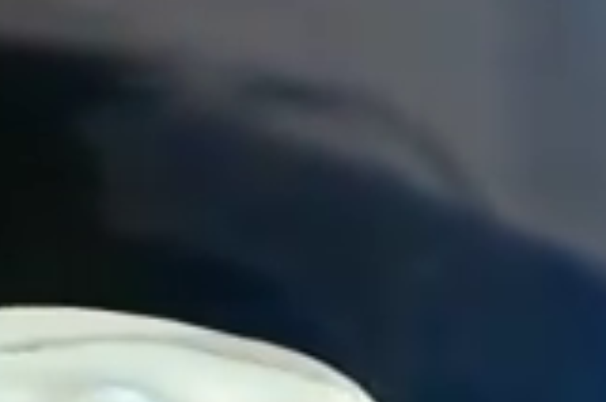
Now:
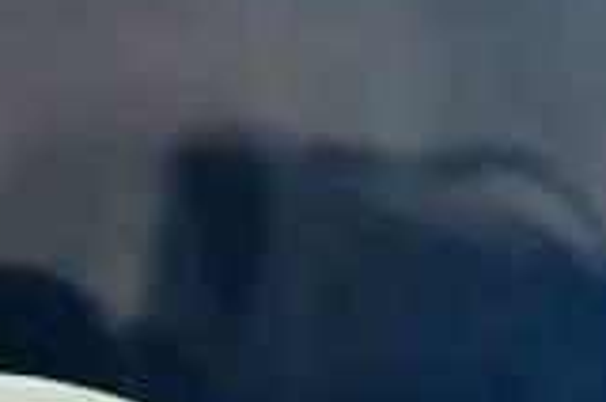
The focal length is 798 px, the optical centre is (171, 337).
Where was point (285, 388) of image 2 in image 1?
[384, 366]
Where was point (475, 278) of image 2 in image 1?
[523, 300]
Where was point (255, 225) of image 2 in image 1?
[379, 224]
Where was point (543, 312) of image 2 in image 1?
[566, 338]
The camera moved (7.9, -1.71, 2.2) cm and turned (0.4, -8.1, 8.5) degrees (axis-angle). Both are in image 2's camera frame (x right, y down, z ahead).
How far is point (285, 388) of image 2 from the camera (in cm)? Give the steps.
Match in image 1: (384, 366)
Lens distortion: small
With the camera's turn undone = (384, 366) rotated by (-0.4, 8.1, -8.5) degrees = (513, 331)
Parallax in x = 513 - 285 = 228 px
Pixels from centre = 513 - 171 = 342 px
Depth = (focal length * move right - pixels from centre * move ahead) / parallax = (798 * 7.9 - 342 * 2.2) / 228 = (6304.2 - 752.4) / 228 = 5551.8 / 228 = 24.4 cm
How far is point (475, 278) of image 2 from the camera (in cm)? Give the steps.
Match in image 1: (523, 300)
Lens distortion: too large to triangulate
Depth by eye ~ 26.3 cm
